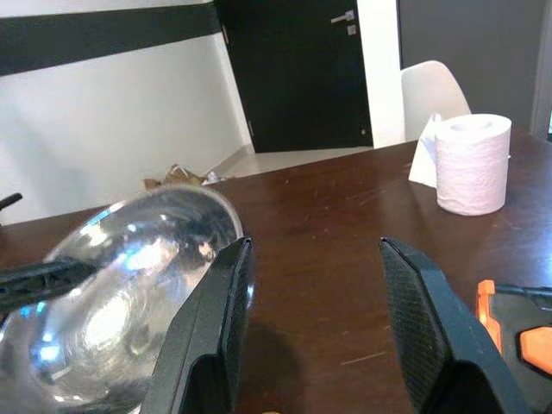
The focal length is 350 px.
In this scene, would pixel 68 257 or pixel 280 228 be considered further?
pixel 280 228

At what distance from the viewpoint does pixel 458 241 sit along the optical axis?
336mm

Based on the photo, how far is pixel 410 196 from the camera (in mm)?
440

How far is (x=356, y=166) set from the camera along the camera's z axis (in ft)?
1.865

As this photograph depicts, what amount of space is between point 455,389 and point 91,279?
0.257 m

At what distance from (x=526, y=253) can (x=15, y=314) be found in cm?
39.5

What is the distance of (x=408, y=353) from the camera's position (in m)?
0.083

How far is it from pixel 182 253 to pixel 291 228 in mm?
201

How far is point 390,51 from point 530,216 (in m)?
1.028

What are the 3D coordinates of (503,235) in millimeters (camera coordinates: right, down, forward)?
(217, 31, 329)

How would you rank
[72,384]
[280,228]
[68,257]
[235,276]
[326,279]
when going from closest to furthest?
[235,276], [72,384], [68,257], [326,279], [280,228]

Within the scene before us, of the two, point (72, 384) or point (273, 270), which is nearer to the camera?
point (72, 384)

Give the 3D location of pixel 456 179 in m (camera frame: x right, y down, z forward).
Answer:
(0.192, -0.024, 0.368)

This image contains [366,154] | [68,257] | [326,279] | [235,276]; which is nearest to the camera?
[235,276]

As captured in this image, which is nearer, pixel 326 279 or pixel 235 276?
pixel 235 276

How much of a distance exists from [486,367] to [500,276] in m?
0.270

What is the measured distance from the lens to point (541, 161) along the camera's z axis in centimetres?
43.3

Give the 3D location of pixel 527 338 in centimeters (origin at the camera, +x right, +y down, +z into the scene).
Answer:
(11.9, 6.4, 16.4)

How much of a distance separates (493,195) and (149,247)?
0.335 metres

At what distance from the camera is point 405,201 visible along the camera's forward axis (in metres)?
0.432

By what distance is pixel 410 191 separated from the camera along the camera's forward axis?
0.452 m

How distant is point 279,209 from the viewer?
1.621 ft

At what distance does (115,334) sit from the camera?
0.232 metres
